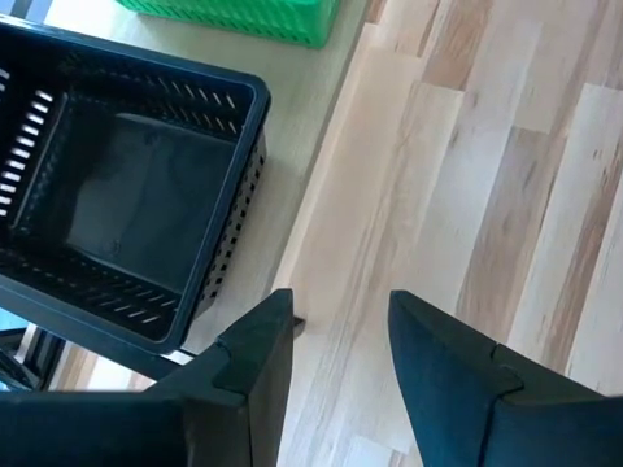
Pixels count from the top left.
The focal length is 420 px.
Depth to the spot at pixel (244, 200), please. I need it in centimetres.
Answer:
19.7 centimetres.
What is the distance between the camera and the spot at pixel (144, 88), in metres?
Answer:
The spot at pixel (144, 88) sits about 0.204 metres away.
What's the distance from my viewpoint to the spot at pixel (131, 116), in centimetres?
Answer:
Maybe 23.5 centimetres.
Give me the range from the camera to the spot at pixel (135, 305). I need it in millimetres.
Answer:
180 millimetres, roughly.
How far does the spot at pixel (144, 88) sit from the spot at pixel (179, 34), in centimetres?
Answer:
5.9 centimetres
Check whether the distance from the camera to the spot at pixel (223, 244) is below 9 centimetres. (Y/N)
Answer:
N.
